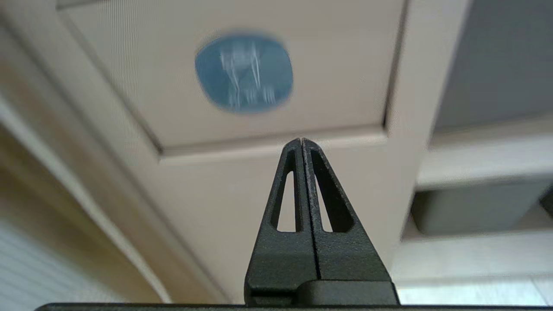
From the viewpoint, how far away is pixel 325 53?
275 mm

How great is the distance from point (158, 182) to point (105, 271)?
0.168 meters

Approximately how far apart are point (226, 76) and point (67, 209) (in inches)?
10.50

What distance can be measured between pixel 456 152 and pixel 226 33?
40.3 centimetres

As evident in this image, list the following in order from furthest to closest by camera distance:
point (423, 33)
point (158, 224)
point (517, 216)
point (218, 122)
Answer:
point (517, 216)
point (158, 224)
point (218, 122)
point (423, 33)

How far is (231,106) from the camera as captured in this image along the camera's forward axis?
0.322 meters

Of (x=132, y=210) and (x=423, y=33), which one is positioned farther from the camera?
(x=132, y=210)

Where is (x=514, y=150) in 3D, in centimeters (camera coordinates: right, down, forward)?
(37.0, -1.1, 43.5)

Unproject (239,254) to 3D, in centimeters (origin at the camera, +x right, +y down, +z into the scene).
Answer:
(-7.4, 18.9, 55.7)

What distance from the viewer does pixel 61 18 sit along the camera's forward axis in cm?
23.7

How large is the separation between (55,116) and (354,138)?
331 mm

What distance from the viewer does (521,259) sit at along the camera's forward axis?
0.691 metres

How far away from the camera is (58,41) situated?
251mm

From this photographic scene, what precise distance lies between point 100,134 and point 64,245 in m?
0.161

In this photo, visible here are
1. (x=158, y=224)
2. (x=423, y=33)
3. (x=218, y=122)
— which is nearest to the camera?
(x=423, y=33)

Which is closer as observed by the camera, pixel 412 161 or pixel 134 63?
pixel 134 63

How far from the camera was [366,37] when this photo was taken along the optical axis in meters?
0.263

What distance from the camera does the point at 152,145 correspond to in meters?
0.361

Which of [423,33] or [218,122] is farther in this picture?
[218,122]

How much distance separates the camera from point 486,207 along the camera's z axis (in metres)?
0.660

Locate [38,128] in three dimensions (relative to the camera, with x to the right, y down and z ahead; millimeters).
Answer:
(-233, -29, 274)

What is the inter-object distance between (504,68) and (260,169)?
0.375 metres

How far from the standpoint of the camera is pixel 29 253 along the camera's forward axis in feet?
1.065
